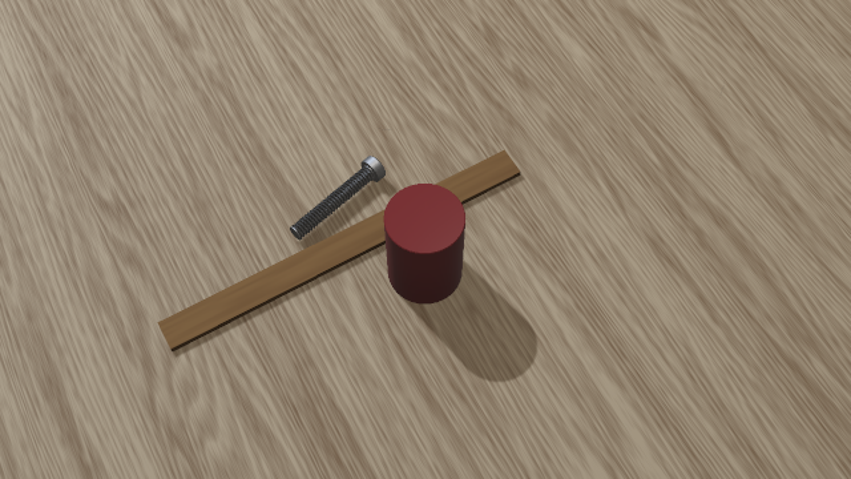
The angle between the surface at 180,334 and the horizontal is 1°.
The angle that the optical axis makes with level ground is 61°.
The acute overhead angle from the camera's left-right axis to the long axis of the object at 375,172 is 45°.
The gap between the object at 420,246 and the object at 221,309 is 4 mm.
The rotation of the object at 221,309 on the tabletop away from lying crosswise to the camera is 30°.
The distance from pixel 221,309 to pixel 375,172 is 96 mm.
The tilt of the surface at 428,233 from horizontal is 0°.
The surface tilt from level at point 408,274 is 90°.
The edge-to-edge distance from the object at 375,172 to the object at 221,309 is 5 mm.
